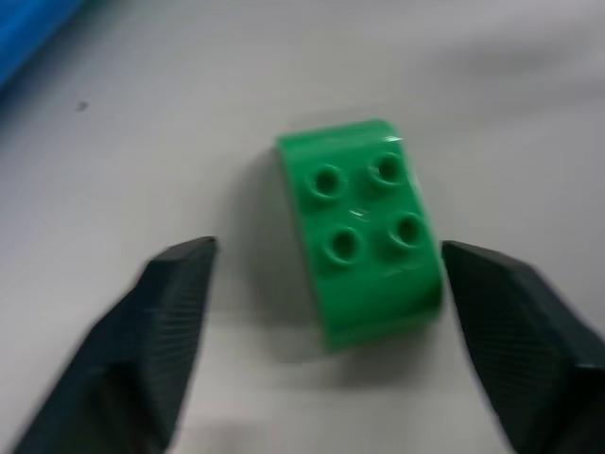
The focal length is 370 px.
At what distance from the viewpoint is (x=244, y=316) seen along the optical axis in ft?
0.346

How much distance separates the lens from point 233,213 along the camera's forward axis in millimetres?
114

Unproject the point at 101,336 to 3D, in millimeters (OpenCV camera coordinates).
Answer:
(-35, 19, 64)

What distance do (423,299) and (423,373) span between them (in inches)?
0.77

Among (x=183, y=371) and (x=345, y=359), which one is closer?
(x=183, y=371)

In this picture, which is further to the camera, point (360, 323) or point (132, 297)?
point (360, 323)

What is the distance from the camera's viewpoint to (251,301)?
0.107 m

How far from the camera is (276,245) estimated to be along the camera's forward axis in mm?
111

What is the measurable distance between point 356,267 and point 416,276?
16mm

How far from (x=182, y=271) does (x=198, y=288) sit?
0.039ft

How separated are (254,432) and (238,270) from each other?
0.043 m

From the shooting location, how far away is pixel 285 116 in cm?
12.3

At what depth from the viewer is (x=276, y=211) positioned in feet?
0.374

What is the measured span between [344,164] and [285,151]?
0.017 m

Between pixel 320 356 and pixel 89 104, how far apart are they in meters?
0.110

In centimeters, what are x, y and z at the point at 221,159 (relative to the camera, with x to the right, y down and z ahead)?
(-2.6, -2.2, 11.9)

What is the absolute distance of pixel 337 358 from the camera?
10.3 cm

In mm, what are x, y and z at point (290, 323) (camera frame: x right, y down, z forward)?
(-3, 27, 106)

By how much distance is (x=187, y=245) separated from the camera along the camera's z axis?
0.313 feet

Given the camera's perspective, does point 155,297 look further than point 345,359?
No

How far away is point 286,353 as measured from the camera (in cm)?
10.3
